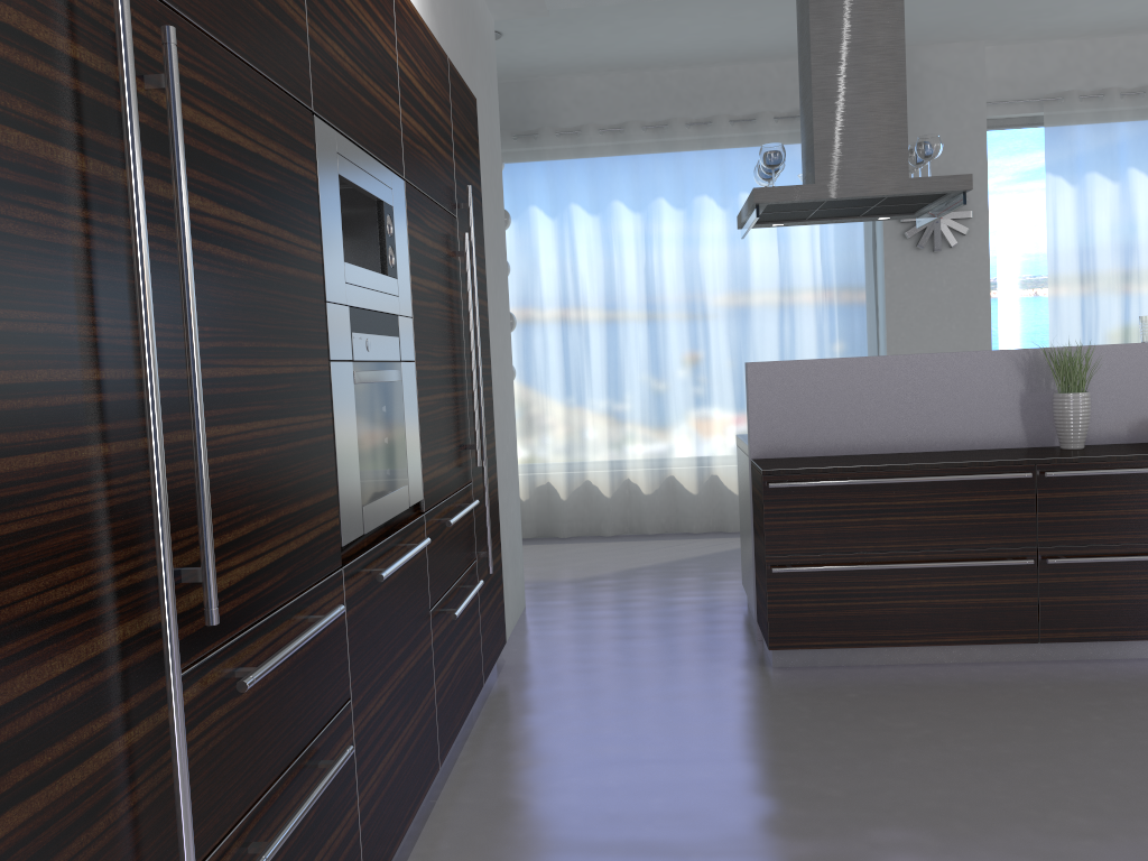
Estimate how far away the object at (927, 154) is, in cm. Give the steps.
Opposite edges: (930, 135), (930, 177)
Real span ≈ 19.6 cm
Span in the image = 177 − 135 = 42 px
Focal length ≈ 990 px
Distance from the camera = focal length × real span ÷ span in the image = 990 × 19.6 ÷ 42 = 462.0 cm
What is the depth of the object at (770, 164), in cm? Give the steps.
Opposite edges: (776, 142), (765, 186)
Real span ≈ 21.5 cm
Span in the image = √((776 − 765)² + (186 − 142)²) = 45 px
Distance from the camera = focal length × real span ÷ span in the image = 990 × 21.5 ÷ 45 = 473.0 cm
